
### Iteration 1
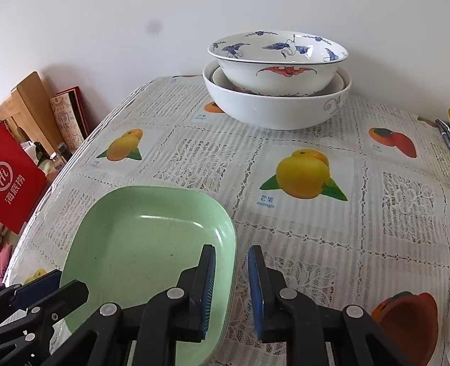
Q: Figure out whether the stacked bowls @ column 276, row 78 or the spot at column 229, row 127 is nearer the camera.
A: the stacked bowls @ column 276, row 78
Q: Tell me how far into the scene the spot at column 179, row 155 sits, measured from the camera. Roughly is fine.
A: 0.26 m
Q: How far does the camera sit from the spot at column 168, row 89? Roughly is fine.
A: 0.39 m
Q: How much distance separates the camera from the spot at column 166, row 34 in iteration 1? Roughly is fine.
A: 0.37 m
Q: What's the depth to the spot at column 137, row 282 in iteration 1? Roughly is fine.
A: 0.16 m

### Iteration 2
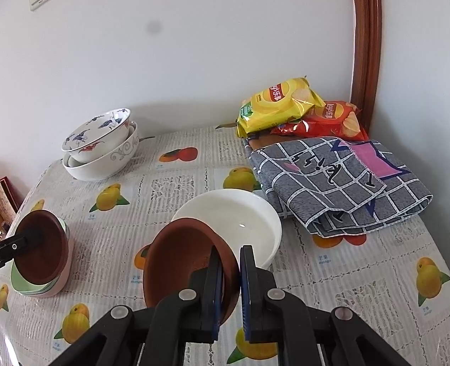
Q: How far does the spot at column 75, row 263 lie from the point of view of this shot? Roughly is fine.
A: 0.27 m

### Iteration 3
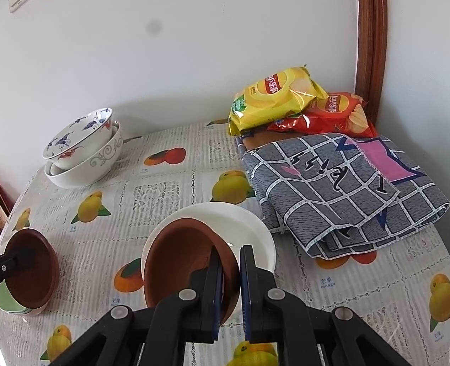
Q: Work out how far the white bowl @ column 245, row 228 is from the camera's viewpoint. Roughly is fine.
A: 0.21 m

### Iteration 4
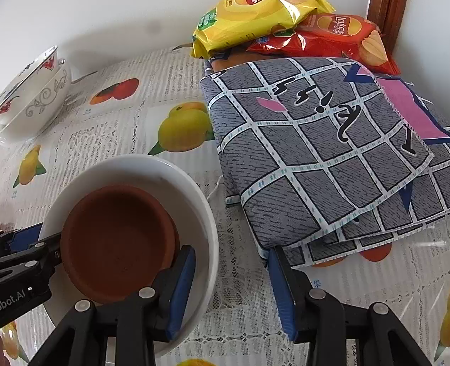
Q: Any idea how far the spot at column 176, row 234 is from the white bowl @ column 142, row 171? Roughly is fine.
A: 0.05 m
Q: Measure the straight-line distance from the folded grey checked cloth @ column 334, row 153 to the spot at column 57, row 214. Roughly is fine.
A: 0.20 m
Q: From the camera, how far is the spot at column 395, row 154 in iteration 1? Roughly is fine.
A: 0.22 m
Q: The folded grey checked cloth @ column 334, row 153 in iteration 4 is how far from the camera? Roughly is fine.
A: 0.15 m
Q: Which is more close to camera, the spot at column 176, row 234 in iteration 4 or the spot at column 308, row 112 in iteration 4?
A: the spot at column 176, row 234 in iteration 4
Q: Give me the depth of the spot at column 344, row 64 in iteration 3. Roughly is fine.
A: 0.44 m
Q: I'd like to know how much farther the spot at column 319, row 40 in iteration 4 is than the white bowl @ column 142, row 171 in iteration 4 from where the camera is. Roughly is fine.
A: 0.08 m
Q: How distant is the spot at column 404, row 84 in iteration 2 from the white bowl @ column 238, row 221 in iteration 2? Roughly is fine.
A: 0.50 m
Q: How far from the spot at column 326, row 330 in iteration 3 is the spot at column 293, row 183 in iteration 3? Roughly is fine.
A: 0.19 m
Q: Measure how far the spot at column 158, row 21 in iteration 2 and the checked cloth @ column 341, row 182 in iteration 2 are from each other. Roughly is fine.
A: 0.51 m
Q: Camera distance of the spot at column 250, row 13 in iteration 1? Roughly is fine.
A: 0.30 m
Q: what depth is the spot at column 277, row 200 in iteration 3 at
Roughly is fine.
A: 0.23 m
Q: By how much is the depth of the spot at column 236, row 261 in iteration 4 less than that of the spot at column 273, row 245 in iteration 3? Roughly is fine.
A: 0.04 m
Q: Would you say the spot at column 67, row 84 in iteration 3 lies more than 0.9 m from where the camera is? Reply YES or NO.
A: NO
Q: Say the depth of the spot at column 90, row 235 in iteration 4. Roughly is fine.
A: 0.12 m
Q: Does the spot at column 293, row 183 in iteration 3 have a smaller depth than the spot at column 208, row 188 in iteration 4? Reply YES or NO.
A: NO
